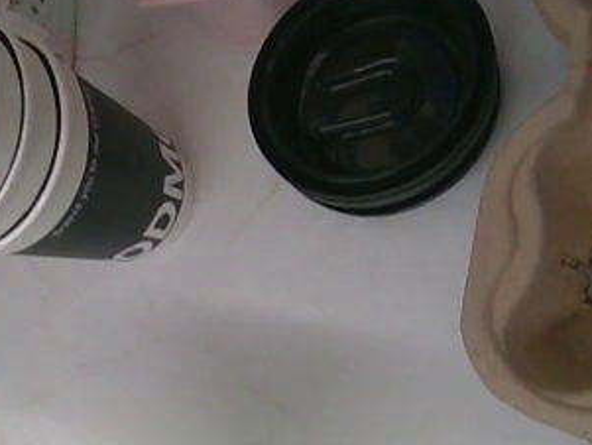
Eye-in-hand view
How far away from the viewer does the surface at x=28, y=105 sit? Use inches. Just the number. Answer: 10.0
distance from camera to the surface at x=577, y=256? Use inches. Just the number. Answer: 10.3
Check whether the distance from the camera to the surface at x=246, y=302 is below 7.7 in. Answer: no
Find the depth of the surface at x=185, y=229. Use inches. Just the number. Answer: 14.5
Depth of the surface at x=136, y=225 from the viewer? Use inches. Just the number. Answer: 13.0
